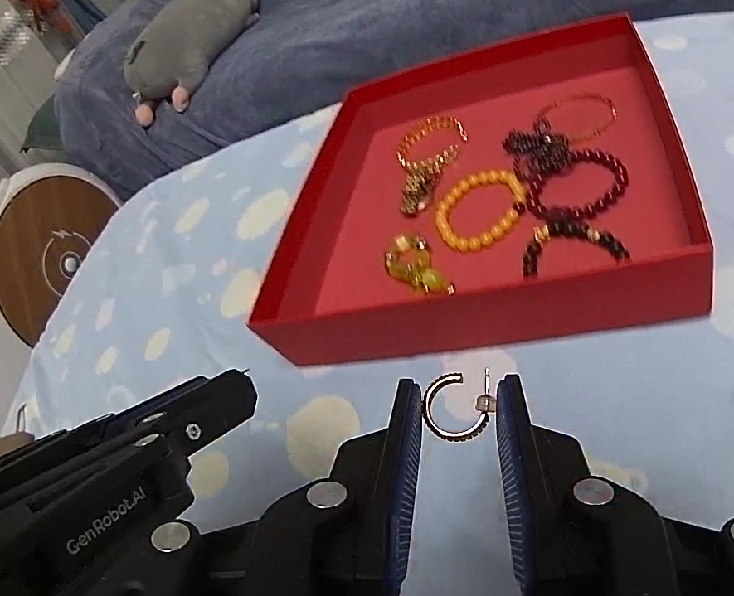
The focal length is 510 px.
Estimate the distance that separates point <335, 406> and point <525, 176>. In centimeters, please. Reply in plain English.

Around 18.5cm.

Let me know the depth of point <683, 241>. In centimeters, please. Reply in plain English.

Somewhere near 22.7cm.

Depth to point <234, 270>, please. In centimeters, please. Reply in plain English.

42.8cm or so.

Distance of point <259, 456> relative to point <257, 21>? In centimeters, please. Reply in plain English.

Looks like 130.3cm.

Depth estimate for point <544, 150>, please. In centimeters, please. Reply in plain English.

Roughly 31.1cm from the viewpoint.

